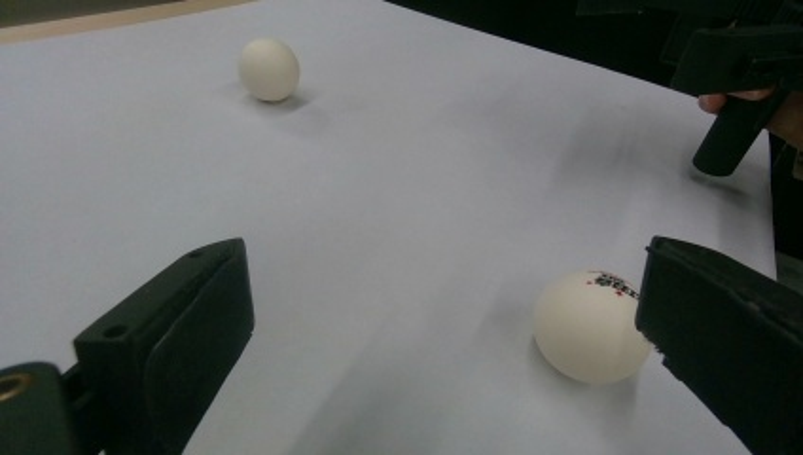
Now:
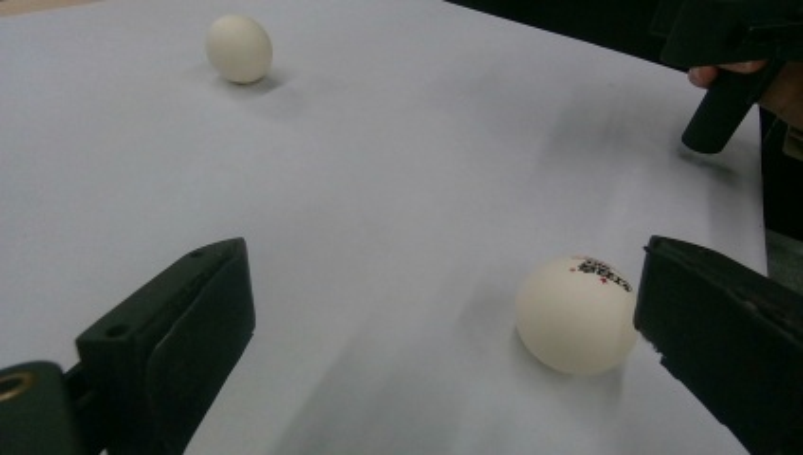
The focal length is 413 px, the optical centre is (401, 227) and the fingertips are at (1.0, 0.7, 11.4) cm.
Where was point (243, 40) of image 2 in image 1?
[273, 63]
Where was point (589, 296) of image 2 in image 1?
[605, 308]
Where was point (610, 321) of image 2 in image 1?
[625, 332]
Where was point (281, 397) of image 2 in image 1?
[297, 398]
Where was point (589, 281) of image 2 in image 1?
[605, 294]
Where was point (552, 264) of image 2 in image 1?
[568, 278]
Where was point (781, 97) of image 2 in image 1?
[789, 124]
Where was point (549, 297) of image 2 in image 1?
[566, 308]
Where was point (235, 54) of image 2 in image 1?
[265, 75]
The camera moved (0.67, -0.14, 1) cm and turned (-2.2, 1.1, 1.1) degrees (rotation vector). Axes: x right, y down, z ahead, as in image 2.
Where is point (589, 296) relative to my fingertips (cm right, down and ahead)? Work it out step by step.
In image 1: (605, 308)
Lens distortion: small
With the camera's turn undone = (605, 308) rotated by (2.2, -1.1, -1.1) degrees = (595, 287)
Disparity in y = 287 − 296 = -9 px, too small to triangulate
Depth ≈ 12.7 cm
Right of the camera = (x − centre x) × depth ÷ focal length = (589 − 401) × 12.7 ÷ 413 = 5.8 cm
Down from the camera = (y − centre y) × depth ÷ focal length = (296 − 227) × 12.7 ÷ 413 = 2.1 cm
Offset = (right, down, depth) − fingertips = (5.8, 2.1, 12.7) − (1.0, 0.7, 11.4) = (4.8, 1.4, 1.3) cm
Between the fingers? maybe
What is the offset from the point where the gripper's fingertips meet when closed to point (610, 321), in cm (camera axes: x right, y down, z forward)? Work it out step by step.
In image 1: (625, 332)
Lens distortion: small
With the camera's turn undone = (625, 332) rotated by (2.2, -1.1, -1.1) degrees = (615, 310)
Disparity in y = 310 − 321 = -11 px
Pixels from centre = 310 − 227 = 83 px
Depth = (focal length × move down − pixels from centre × move ahead) ÷ disparity = (413 × (-0.14) − 83 × 1) ÷ (-11) = (-57.82 − 83) ÷ (-11) = -140.82 ÷ (-11) = 12.8 cm
Right of the camera = (x − centre x) × depth ÷ focal length = (610 − 401) × 12.8 ÷ 413 = 6.5 cm
Down from the camera = (y − centre y) × depth ÷ focal length = (321 − 227) × 12.8 ÷ 413 = 2.9 cm
Offset = (right, down, depth) − fingertips = (6.5, 2.9, 12.8) − (1.0, 0.7, 11.4) = (5.5, 2.2, 1.4) cm
Between the fingers? no
